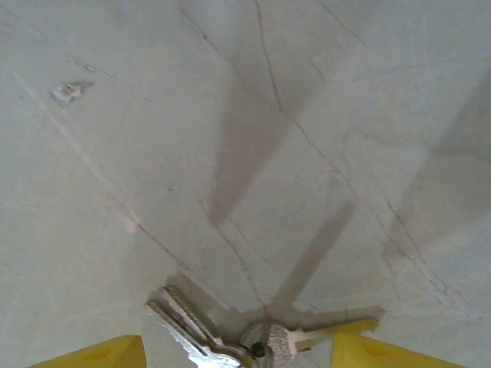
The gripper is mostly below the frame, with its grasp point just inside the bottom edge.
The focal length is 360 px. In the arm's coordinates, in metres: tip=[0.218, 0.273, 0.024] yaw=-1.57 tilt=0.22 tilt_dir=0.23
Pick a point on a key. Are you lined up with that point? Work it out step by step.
Key: at (286, 342)
Spot straight below the gripper: (238, 326)
Offset right in the image ≈ 0.015 m
Offset up in the image ≈ -0.005 m
Image right, in the arm's axes = (cos(yaw), sin(yaw)) = (cos(-1.57), sin(-1.57)) = (0.001, -1.000)
Image up, in the arm's axes = (-sin(yaw), cos(yaw)) = (1.000, 0.001)
Move = offset right × image right + offset up × image up = 0.015 × (0.001, -1.000) + (-0.005) × (1.000, 0.001) = (-0.005, -0.015) m
Target = tip + move = (0.218, 0.273) + (-0.005, -0.015) = (0.213, 0.258) m
Distance to move = √((-0.005)² + (-0.015)²) = 0.016 m
Lined up (within 0.02 m)? 0.016 < 0.02, so yes
